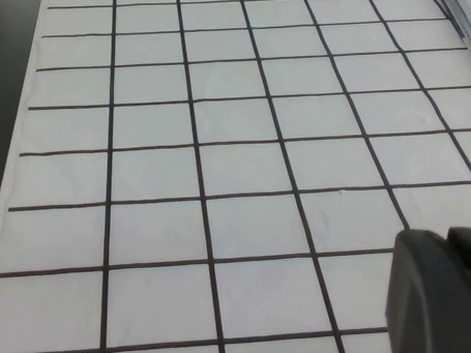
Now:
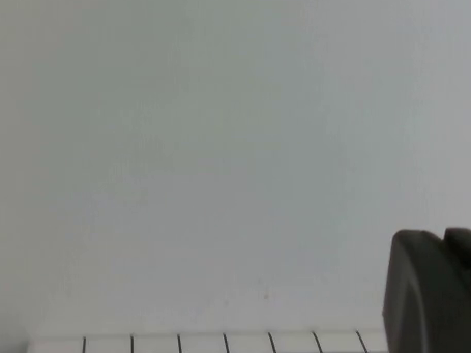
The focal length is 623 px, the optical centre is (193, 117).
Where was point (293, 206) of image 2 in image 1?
out of view
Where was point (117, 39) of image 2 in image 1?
out of view
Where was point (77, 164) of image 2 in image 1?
out of view
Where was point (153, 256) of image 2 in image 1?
out of view
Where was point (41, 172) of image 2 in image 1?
out of view
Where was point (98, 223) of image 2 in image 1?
out of view
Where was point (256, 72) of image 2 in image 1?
out of view
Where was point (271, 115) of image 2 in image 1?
out of view
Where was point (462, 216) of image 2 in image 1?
out of view
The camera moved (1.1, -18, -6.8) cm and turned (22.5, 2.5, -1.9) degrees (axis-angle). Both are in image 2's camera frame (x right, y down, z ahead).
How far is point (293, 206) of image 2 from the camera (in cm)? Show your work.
In image 1: out of view, so can't triangulate
Estimated depth ~ 62.0 cm
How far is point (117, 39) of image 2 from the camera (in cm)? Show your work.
In image 1: out of view, so can't triangulate
Estimated depth ~ 54.1 cm
